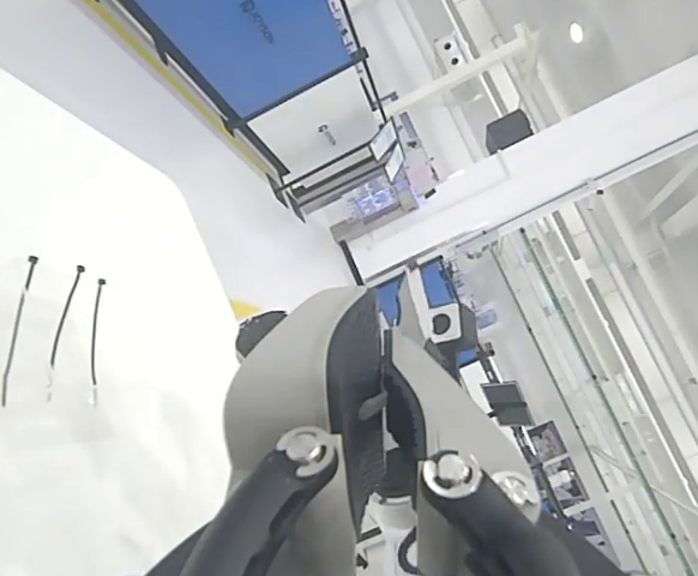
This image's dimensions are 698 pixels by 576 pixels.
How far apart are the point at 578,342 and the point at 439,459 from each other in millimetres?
4886

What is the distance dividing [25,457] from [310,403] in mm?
321

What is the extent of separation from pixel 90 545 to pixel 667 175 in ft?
13.743

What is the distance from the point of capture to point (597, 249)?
439.9 cm

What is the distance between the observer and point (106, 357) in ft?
1.508

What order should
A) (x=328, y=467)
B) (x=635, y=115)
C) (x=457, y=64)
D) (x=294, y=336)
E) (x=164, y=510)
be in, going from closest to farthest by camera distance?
1. (x=328, y=467)
2. (x=294, y=336)
3. (x=164, y=510)
4. (x=635, y=115)
5. (x=457, y=64)

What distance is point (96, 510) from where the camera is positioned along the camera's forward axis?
37.6cm

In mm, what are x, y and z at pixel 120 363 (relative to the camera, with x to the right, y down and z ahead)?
(-199, 67, 477)

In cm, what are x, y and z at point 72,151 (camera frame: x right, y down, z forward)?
(-27.3, -13.5, 54.6)

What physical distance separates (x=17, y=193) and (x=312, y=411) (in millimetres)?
441

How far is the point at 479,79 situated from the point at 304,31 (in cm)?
208.4

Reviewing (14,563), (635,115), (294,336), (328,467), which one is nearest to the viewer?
(328,467)

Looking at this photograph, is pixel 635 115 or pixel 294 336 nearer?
pixel 294 336

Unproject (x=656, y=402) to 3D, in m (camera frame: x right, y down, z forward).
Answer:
(2.548, 0.949, 4.268)

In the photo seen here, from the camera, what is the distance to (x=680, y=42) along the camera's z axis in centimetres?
311.1

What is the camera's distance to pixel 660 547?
4.301 m

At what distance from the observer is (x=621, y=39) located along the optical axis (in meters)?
3.539

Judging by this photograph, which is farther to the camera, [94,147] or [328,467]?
[94,147]

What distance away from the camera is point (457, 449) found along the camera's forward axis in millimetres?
93

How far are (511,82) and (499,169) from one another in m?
1.689

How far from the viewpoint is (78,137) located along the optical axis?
0.572 m

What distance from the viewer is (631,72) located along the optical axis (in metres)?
3.566

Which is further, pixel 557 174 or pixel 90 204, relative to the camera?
pixel 557 174
